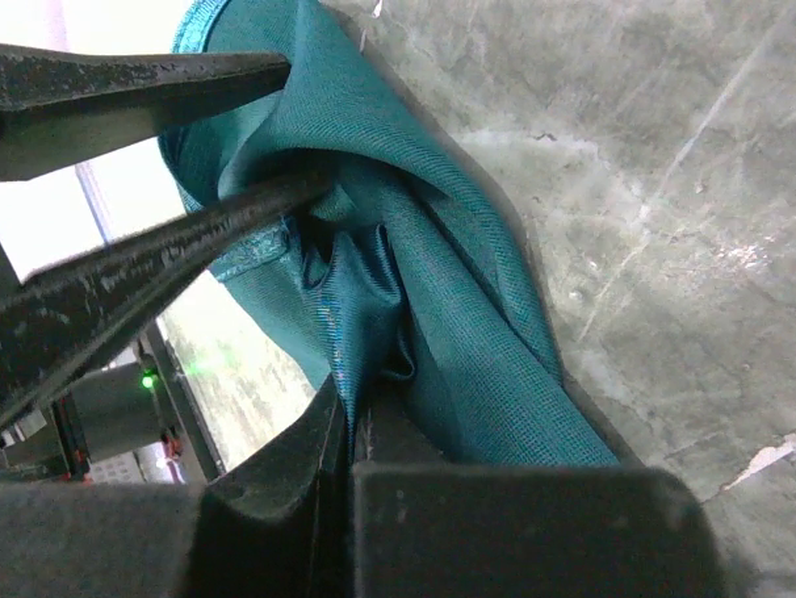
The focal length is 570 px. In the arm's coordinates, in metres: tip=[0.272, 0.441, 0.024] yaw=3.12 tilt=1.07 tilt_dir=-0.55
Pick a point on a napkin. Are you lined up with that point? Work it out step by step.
Napkin: pixel (449, 291)
Going straight down, the gripper lands at: (391, 375)
Offset right in the picture ≈ 0.033 m
Offset up in the picture ≈ 0.037 m
Picture right, in the arm's axes = (cos(yaw), sin(yaw)) = (cos(3.12), sin(3.12)) = (-1.000, 0.022)
Picture up, in the arm's axes = (-sin(yaw), cos(yaw)) = (-0.022, -1.000)
Move = offset right · picture right + offset up · picture up = 0.033 · (-1.000, 0.022) + 0.037 · (-0.022, -1.000) = (-0.034, -0.036) m
New position = tip + move = (0.272, 0.441) + (-0.034, -0.036) = (0.238, 0.405) m
Length of the move = √((-0.034)² + (-0.036)²) = 0.050 m
Lined up (within 0.02 m)? 0.050 ≥ 0.02, so no
